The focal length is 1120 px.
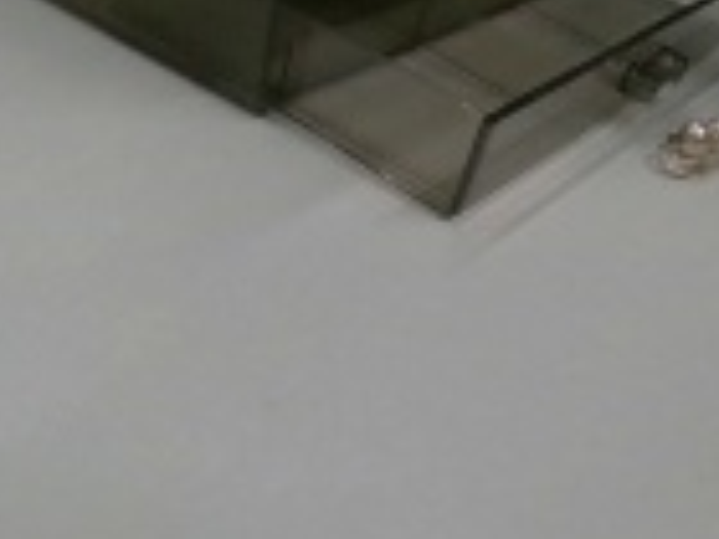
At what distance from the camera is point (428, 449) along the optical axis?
9.04 inches

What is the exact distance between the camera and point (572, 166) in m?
0.35

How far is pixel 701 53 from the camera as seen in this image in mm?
432

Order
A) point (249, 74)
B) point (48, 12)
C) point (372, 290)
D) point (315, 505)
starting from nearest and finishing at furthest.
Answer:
point (315, 505) → point (372, 290) → point (249, 74) → point (48, 12)

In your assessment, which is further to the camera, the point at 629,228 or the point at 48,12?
the point at 48,12

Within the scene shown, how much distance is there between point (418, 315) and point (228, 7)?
0.11m

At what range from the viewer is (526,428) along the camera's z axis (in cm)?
24.1

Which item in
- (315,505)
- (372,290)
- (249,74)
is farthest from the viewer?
(249,74)

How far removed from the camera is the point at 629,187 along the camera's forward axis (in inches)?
13.57

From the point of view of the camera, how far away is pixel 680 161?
0.36 m

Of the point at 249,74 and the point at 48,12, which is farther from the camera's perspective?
the point at 48,12

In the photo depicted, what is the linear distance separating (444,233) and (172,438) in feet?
0.36

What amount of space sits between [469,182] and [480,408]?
0.08m

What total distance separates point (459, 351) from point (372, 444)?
1.64 inches

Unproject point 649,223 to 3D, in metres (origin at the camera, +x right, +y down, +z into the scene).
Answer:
(0.086, -0.013, 0.329)

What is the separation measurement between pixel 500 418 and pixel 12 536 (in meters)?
0.11

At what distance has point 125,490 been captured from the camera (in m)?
0.20

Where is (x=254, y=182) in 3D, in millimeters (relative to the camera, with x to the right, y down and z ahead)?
(-28, -23, 299)

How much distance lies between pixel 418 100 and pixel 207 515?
138 mm

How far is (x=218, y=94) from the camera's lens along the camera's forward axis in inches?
13.09

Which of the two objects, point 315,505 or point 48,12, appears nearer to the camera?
point 315,505

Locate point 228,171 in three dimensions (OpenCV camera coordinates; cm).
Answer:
(-3.5, -2.6, 30.1)

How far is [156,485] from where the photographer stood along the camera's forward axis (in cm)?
20.6
